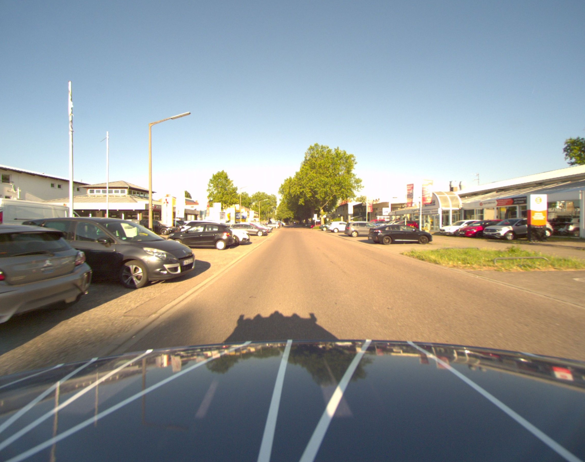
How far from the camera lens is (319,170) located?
49.2 m

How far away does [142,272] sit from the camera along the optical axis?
17.2 ft

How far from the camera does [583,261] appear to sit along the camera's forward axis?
25.8ft

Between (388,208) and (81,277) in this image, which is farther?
(388,208)

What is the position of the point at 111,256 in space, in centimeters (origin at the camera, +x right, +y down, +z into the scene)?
(-413, 57, 528)

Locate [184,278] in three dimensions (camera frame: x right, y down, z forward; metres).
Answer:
(-2.78, 1.22, 6.04)

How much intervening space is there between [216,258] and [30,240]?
7.71 m

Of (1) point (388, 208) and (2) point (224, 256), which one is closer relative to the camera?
(2) point (224, 256)

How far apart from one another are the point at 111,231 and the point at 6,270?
375 cm

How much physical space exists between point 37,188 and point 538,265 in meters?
50.1

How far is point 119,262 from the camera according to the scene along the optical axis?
5.24 m

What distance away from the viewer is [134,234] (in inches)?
239

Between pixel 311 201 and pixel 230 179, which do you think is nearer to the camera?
pixel 230 179

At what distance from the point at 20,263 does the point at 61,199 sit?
3954 cm

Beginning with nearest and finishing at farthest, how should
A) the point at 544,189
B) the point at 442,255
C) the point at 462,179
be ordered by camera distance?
the point at 442,255, the point at 544,189, the point at 462,179

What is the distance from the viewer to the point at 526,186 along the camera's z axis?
79.9 ft

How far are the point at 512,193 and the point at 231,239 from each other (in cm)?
2621

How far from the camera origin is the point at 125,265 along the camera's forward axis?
5147 millimetres

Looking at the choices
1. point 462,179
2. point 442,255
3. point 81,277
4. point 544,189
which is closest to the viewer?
point 81,277

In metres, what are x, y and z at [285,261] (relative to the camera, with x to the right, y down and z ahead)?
(-0.27, 1.25, 9.57)

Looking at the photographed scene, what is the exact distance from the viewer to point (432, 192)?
2609 centimetres

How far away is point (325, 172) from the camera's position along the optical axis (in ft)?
163

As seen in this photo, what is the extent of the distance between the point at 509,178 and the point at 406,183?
1418 cm
